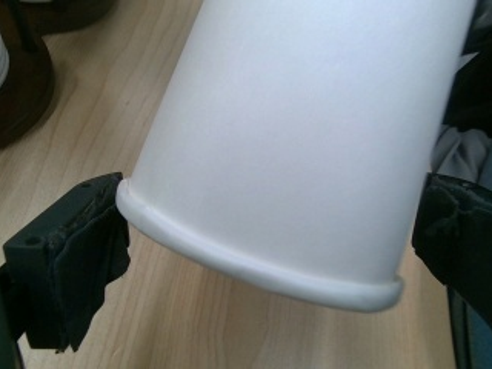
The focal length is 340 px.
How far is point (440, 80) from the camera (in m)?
0.073
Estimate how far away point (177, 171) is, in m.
0.071
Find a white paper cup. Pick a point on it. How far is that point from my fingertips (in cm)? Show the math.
Where the fingertips would meet: pixel (266, 190), depth ≈ 11.2 cm
White paper cup: pixel (274, 185), depth ≈ 6.6 cm
Ahead = object depth − fingertip depth = 6.6 − 11.2 = -4.6 cm
Right of the fingertips ≈ -0.2 cm
Down from the fingertips ≈ -0.2 cm
Distance = √(ahead² + right² + down²) = √((-4.6)² + (-0.2)² + (-0.2)²) = 4.6 cm
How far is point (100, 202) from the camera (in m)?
0.080
